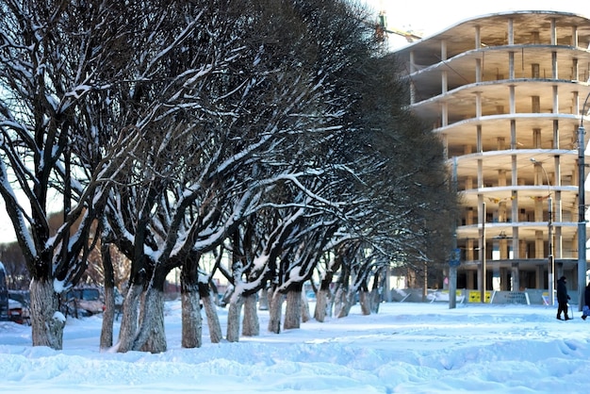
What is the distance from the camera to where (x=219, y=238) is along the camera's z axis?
2384cm

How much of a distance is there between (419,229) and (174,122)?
24.5m

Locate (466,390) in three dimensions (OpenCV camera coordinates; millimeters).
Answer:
(2128, 2410, 12219)

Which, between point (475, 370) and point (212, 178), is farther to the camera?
point (212, 178)

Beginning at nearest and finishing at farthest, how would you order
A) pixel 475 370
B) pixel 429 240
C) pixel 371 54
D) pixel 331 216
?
pixel 475 370, pixel 371 54, pixel 331 216, pixel 429 240

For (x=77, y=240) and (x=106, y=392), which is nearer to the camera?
(x=106, y=392)

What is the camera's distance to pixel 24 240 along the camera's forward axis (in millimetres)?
19594

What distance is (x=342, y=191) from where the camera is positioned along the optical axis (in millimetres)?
32656

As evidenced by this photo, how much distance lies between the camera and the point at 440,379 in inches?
512

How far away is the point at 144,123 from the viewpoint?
739 inches

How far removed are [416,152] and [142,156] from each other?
17.7 m

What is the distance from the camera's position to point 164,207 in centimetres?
2436

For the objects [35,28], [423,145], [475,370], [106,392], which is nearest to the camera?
[106,392]

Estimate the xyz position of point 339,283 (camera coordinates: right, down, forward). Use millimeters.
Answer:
(2328, 4484, 51062)

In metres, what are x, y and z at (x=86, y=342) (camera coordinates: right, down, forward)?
(-6.32, 4.41, 29.73)

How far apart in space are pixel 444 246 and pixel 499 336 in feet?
100

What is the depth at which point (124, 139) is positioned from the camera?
18.7m

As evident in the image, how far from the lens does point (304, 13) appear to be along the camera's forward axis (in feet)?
78.1

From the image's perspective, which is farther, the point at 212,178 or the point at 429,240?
the point at 429,240

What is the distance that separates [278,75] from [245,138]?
1.57 metres

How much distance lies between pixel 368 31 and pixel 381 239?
15.3 metres

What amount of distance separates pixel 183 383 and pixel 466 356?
554 cm

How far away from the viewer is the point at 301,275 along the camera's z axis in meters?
35.4
